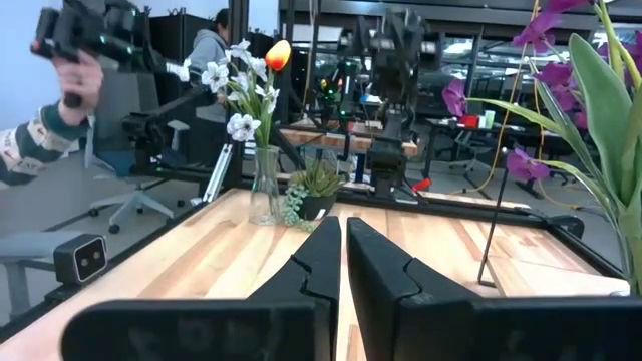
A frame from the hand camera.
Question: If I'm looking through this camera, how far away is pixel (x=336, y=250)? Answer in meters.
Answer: 0.080m

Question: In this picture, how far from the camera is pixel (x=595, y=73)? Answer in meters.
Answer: 0.177m

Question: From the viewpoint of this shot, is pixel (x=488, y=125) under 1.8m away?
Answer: No

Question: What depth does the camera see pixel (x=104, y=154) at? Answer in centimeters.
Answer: 227.3cm

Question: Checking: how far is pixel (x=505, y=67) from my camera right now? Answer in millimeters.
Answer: 4311mm

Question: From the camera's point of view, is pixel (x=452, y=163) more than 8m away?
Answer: No

